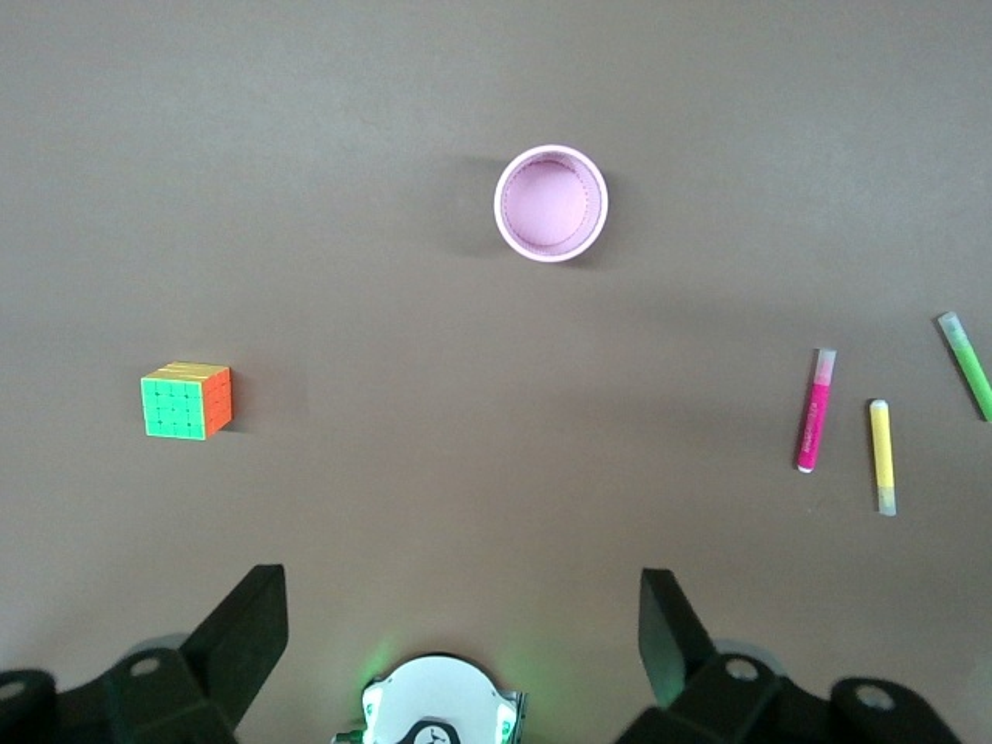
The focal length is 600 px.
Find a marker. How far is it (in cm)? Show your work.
Pixel: (825, 360)
Edge pixels: (804, 472), (828, 349)
Apparent span = √((828 − 804)² + (472 − 349)²) = 125 px
Physical span ≈ 13.1 cm
Depth = focal length × physical span / apparent span = 600 × 13.1 / 125 = 62.9 cm
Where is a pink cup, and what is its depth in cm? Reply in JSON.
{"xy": [549, 205], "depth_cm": 55.8}
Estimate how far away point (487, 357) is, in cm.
61.0
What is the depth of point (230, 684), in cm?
12.1
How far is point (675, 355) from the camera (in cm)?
60.5
